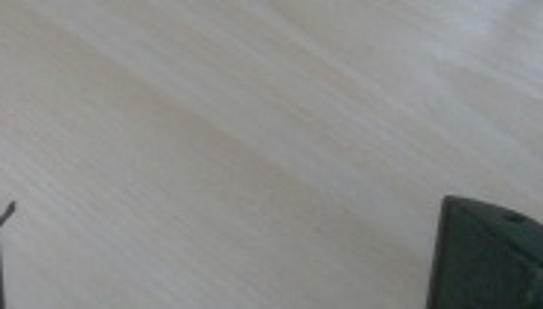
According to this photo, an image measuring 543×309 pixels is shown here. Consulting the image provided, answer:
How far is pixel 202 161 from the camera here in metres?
0.176

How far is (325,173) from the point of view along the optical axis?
180 mm

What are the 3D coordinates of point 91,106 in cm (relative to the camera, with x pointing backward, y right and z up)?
(-18.3, -5.3, 1.4)

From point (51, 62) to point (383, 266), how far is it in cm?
11.5

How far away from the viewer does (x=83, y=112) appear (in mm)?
181

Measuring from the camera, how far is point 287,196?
0.173 meters

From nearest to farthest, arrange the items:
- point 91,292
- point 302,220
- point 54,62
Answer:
1. point 91,292
2. point 302,220
3. point 54,62

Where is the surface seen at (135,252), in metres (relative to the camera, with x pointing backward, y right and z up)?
(-0.156, -0.034, -0.025)

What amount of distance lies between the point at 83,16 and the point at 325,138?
0.090 m

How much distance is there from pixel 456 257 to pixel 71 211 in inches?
3.96

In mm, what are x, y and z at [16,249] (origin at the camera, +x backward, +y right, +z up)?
(-151, -64, -24)

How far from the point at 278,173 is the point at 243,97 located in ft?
0.095

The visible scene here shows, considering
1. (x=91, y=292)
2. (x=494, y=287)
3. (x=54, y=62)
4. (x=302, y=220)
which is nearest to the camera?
(x=494, y=287)

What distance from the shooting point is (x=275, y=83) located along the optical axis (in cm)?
19.8

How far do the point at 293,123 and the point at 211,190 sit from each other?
0.034m

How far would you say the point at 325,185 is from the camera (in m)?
0.177

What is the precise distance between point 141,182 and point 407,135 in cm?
7.7

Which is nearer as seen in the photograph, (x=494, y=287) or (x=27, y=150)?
(x=494, y=287)

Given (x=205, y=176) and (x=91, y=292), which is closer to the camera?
(x=91, y=292)

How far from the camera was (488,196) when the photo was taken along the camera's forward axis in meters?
0.182

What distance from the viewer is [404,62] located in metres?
0.210

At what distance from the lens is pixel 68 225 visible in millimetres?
158

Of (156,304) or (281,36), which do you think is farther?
(281,36)
